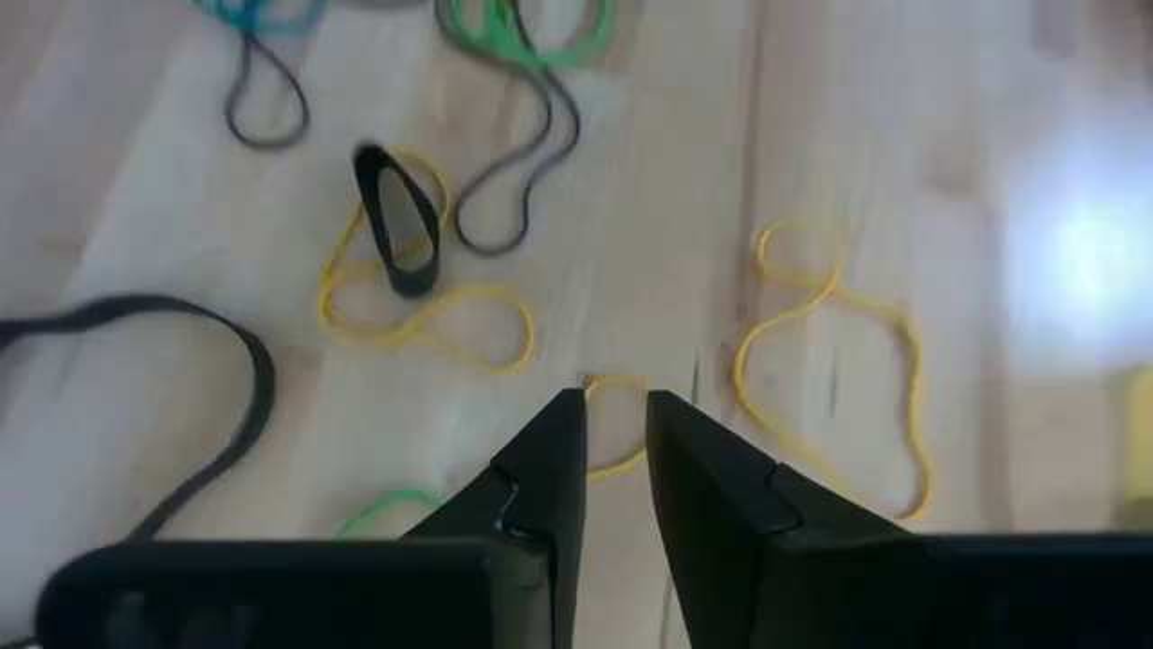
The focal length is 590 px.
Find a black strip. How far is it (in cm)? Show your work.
Pixel: (415, 280)
Opposite edges: (379, 147), (427, 291)
Size in pixels = √((427 - 379)² + (291 - 147)²) = 152 px
Physical size ≈ 5.4 cm
Distance from the camera = focal length · physical size / size in pixels = 590 · 5.4 / 152 = 21.0 cm
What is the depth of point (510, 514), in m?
0.06
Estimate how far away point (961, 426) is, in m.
0.23
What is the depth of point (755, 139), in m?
0.25
